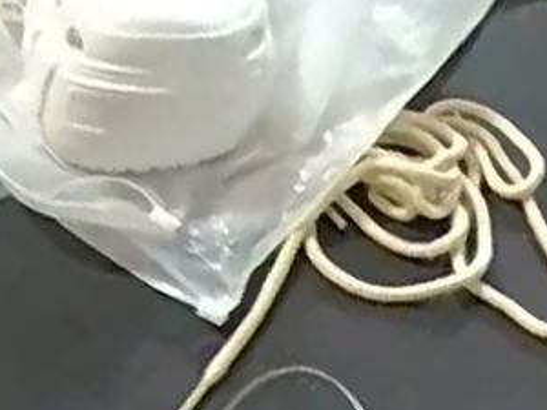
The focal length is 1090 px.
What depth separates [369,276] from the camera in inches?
18.44

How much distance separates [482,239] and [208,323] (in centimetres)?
12.9

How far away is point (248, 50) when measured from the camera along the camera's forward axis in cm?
48.2

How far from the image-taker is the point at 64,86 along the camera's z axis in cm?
47.2

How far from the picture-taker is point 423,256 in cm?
47.5

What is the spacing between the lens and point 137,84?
461 mm

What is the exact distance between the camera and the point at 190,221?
1.561 feet

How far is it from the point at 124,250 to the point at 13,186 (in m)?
0.055

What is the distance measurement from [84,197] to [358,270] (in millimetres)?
120

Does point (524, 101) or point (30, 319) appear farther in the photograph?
point (524, 101)

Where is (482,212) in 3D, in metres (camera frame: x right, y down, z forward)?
(0.096, 0.003, 0.495)

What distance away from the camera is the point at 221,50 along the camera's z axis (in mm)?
470

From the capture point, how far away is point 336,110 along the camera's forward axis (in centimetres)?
51.1

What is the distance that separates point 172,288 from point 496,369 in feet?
0.447

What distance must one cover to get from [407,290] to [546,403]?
0.075 m

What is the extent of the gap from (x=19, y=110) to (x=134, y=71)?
0.078 meters

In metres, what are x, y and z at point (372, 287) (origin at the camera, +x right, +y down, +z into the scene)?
(0.043, 0.035, 0.466)

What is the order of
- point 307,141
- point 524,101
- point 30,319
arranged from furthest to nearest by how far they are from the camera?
point 524,101
point 307,141
point 30,319

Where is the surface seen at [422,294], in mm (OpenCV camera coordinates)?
(63, 38, 462)

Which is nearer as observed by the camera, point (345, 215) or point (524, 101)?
point (345, 215)

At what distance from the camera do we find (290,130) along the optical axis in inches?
20.09

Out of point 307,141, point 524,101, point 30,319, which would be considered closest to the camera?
point 30,319
